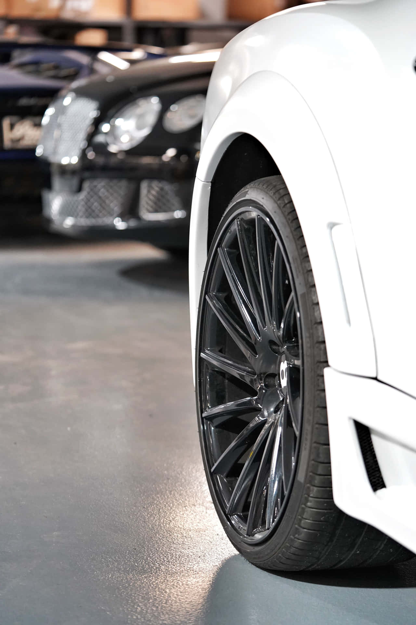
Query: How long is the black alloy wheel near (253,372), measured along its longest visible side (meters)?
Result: ~0.706m
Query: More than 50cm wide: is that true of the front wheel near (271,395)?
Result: No
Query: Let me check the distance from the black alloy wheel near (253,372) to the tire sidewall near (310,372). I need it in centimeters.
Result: ~38.3cm
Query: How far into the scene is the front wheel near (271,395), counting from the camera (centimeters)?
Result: ~277.0cm
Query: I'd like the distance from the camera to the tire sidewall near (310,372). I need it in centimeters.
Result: ~244.4cm
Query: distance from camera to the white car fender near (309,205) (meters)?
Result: ~2.398m
